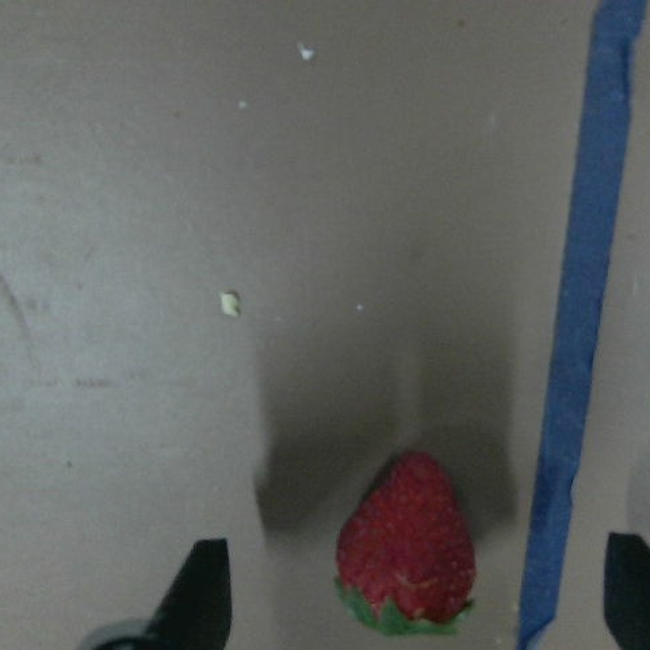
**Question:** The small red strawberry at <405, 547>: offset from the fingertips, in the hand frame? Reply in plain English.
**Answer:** 0.4 cm to the left, 1.7 cm up and 3.2 cm back in the hand's frame.

